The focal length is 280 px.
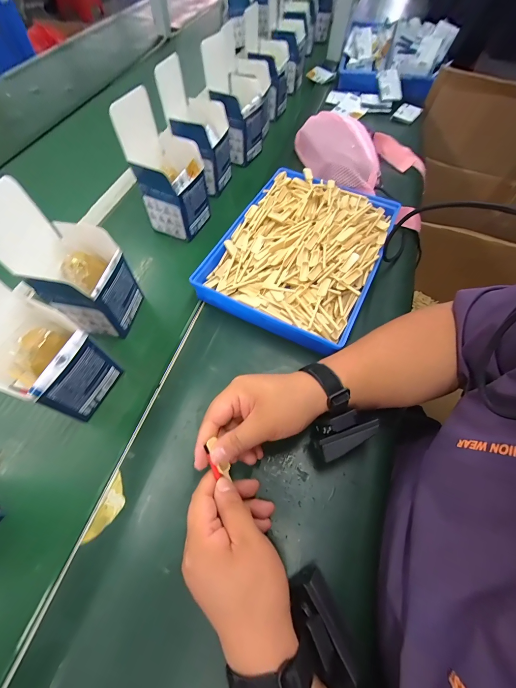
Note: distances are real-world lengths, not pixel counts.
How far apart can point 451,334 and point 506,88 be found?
746mm

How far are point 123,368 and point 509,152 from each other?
1.073 meters

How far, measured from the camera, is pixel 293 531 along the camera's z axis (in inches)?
11.69

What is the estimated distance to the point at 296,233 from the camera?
44.0cm

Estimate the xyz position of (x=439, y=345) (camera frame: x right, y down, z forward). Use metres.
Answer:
(0.207, 0.002, 0.328)

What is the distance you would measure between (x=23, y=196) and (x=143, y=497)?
14.23 inches

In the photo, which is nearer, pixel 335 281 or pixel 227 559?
pixel 227 559

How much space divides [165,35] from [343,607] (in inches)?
59.15

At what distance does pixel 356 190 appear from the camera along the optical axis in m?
0.498

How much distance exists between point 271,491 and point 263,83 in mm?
794

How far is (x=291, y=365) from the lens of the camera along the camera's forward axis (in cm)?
38.6

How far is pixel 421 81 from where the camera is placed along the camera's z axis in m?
0.714

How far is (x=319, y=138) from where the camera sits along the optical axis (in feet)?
1.795

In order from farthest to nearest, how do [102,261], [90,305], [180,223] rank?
[180,223] > [102,261] > [90,305]

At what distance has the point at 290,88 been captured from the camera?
800 millimetres

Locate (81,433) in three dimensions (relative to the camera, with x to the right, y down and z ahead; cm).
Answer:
(-25.3, 12.9, 39.6)

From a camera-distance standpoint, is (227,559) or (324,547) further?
(324,547)

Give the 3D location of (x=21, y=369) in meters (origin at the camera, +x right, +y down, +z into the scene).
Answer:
(-0.261, 0.028, 0.302)

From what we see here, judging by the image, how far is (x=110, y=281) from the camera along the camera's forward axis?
1.145ft

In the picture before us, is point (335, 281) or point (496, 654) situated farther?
point (335, 281)

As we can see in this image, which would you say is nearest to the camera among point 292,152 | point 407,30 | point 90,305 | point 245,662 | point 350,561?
point 245,662

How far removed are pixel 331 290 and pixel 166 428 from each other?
11.37 inches

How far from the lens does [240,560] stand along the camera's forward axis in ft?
0.708
